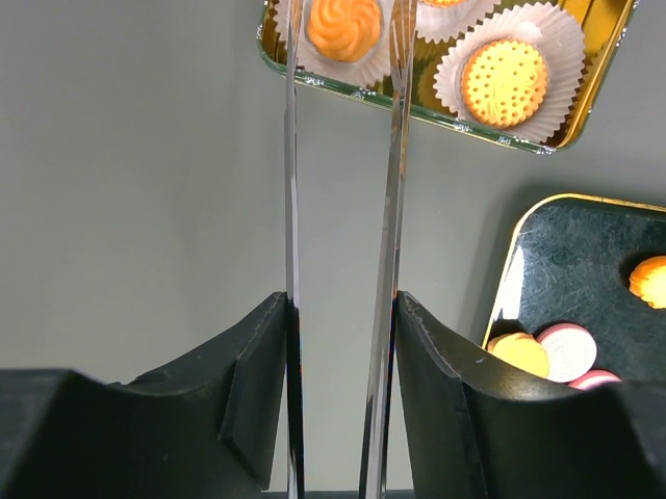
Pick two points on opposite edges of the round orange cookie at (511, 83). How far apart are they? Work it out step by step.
Real size ≈ 4.9 cm
Opposite edges: (462, 83), (546, 83)
Apparent size = 546 - 462 = 84 px
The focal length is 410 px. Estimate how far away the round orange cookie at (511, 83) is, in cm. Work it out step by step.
Distance from the camera = focal length · real size / apparent size = 410 · 4.9 / 84 = 23.9 cm
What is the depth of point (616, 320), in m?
0.287
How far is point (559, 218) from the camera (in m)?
0.267
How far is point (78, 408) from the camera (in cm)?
3.8
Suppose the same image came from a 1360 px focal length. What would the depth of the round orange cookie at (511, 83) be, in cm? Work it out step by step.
Distance from the camera = focal length · real size / apparent size = 1360 · 4.9 / 84 = 79.3 cm
